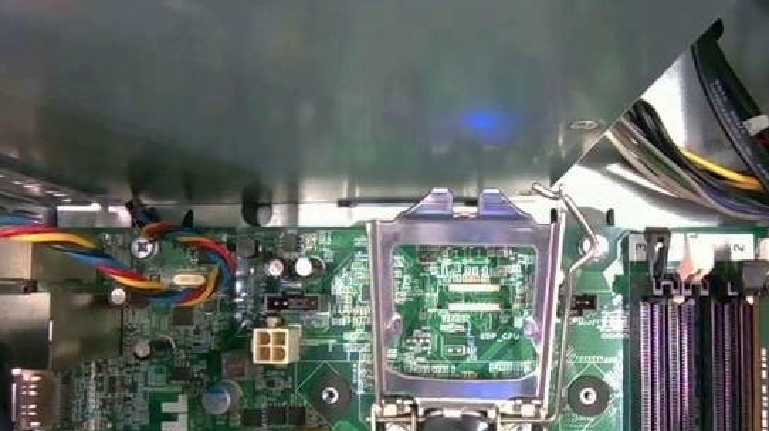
the white connector at 274,345 est. width = 13 mm
